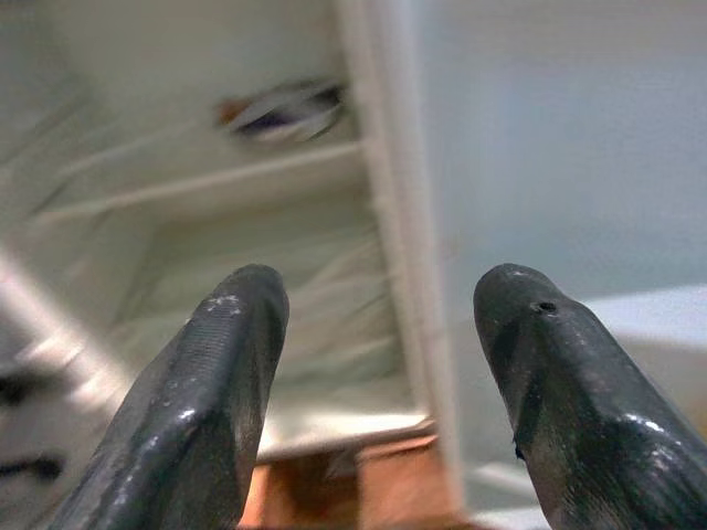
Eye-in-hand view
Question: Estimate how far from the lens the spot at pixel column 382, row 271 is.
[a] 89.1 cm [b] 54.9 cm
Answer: [b]

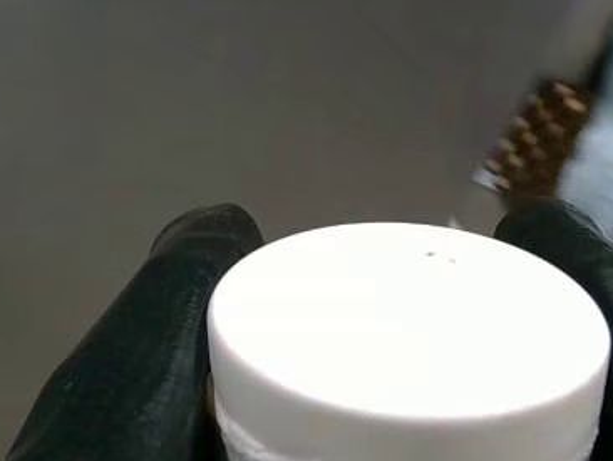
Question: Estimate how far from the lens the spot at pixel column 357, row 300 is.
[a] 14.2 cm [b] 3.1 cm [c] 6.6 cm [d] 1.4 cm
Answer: [c]

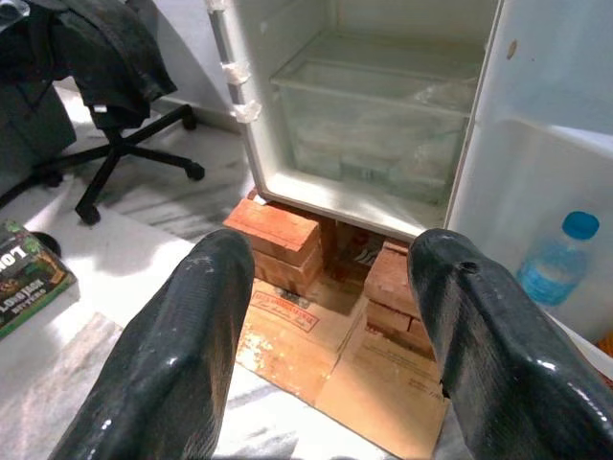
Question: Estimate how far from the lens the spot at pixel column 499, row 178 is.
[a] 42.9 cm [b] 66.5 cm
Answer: [a]

